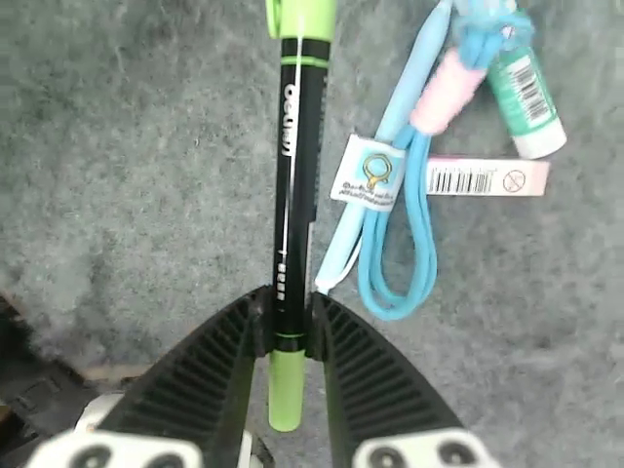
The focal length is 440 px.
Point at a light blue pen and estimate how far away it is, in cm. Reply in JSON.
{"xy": [341, 255], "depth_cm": 21.3}
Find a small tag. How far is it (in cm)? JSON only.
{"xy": [369, 177], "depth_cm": 20.4}
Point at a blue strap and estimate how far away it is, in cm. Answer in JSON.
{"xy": [482, 43], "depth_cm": 16.3}
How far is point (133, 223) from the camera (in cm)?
20.6
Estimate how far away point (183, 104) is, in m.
0.192
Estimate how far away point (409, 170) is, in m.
0.197
